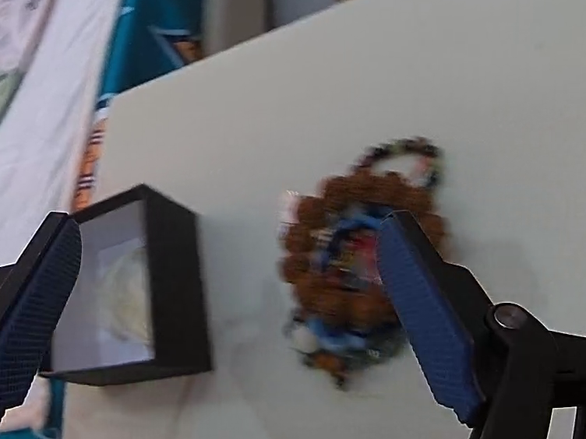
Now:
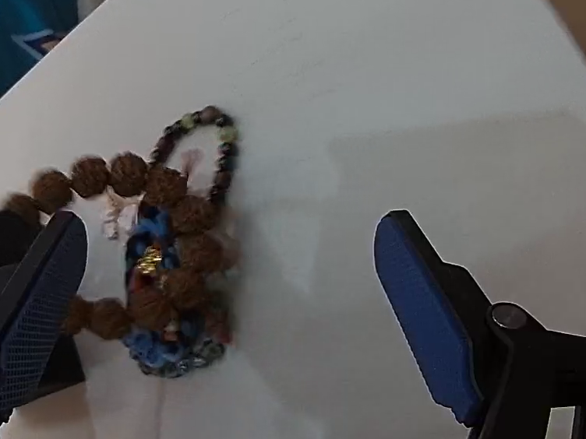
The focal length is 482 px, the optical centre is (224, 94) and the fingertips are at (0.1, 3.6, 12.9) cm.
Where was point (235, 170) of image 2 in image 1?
[435, 198]
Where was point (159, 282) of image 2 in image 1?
[353, 280]
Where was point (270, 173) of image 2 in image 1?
[470, 208]
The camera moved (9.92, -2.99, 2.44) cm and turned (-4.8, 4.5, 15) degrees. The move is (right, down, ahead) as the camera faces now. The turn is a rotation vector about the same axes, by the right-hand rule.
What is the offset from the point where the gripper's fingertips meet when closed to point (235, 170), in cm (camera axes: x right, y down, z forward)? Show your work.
Same point in image 1: (435, 198)
Lens distortion: too large to triangulate
Estimated depth ≈ 22.7 cm
Right of the camera = (x - centre x) * depth / focal length = (235 - 224) * 22.7 / 482 = 0.5 cm
Down from the camera = (y - centre y) * depth / focal length = (170 - 94) * 22.7 / 482 = 3.6 cm
Offset = (right, down, depth) - fingertips = (0.5, 3.6, 22.7) - (0.1, 3.6, 12.9) = (0.4, 0.0, 9.8) cm
If I closed now, would that point be between the fingertips? no
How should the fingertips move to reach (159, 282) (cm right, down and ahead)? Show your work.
Same point in image 1: (353, 280)
Lens distortion: too large to triangulate
Estimated depth ≈ 19.3 cm
Right of the camera ≈ -2.8 cm
Down from the camera ≈ 8.0 cm
Offset = (right, down, depth) - fingertips = (-2.8, 8.0, 19.3) - (0.1, 3.6, 12.9) = (-2.9, 4.4, 6.4) cm
If I closed now, would that point be between the fingertips? no
